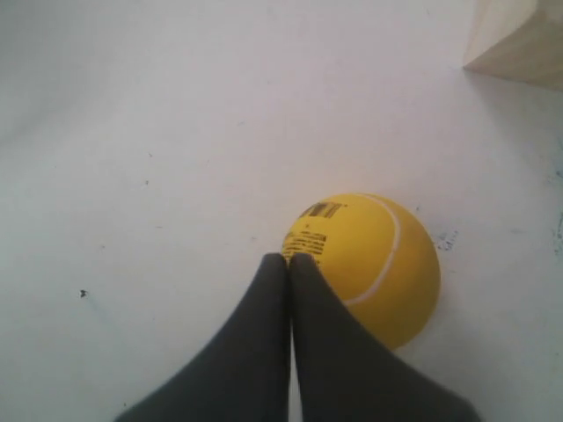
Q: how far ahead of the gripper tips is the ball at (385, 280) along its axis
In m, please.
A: approx. 0.017 metres
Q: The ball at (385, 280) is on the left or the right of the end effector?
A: right
